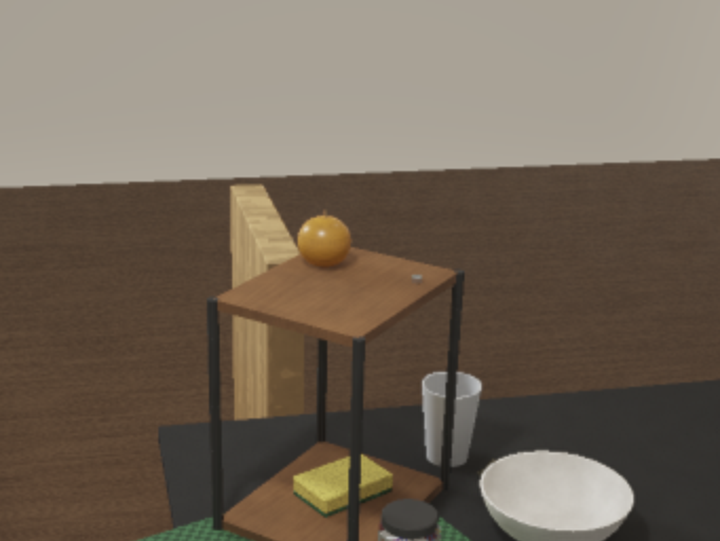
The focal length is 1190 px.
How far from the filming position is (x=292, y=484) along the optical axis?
1.582m

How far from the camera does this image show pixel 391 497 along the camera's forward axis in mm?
1560

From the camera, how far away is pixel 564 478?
1576 mm

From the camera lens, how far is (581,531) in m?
1.408

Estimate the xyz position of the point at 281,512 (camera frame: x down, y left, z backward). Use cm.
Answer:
(31.3, 10.0, -151.8)

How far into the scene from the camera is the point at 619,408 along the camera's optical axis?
72.79 inches

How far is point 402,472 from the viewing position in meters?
1.622

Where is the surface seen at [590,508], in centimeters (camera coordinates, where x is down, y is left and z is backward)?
(31.2, -30.1, -154.5)

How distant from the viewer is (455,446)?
1651 millimetres

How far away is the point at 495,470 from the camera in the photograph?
5.081 ft

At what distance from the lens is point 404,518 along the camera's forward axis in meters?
1.346

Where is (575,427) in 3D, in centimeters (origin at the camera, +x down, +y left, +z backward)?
(23.9, -32.4, -178.6)
